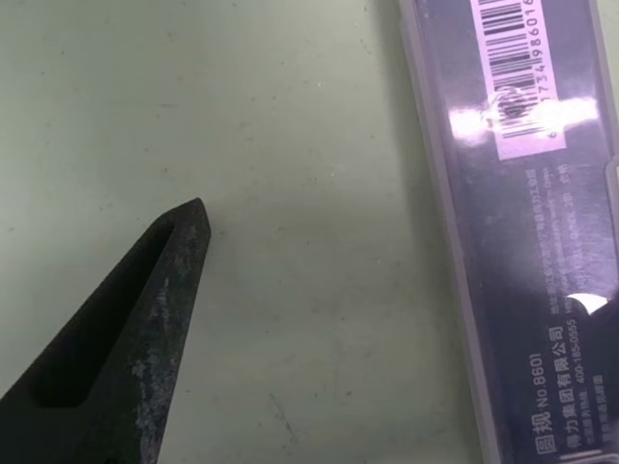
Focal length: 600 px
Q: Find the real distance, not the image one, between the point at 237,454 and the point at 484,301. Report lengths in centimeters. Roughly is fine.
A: I'd say 6 cm.
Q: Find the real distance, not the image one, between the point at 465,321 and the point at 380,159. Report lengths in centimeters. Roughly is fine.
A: I'd say 4 cm.
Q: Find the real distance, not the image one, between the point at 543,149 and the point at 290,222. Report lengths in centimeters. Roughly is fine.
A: I'd say 5 cm.
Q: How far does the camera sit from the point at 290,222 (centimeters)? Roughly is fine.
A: That's 13 cm.
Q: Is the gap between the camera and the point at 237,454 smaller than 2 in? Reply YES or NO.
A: NO
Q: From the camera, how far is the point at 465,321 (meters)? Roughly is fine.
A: 0.11 m, roughly.
